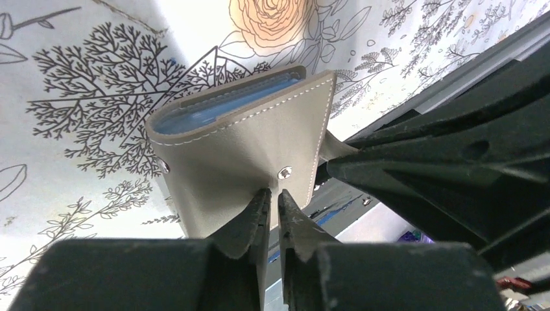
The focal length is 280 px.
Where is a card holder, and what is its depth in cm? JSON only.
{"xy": [240, 142], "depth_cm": 10.7}
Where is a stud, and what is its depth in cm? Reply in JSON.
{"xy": [284, 172], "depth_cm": 13.9}
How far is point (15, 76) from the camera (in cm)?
7.1
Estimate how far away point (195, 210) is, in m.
0.120
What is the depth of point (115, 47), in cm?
8.1
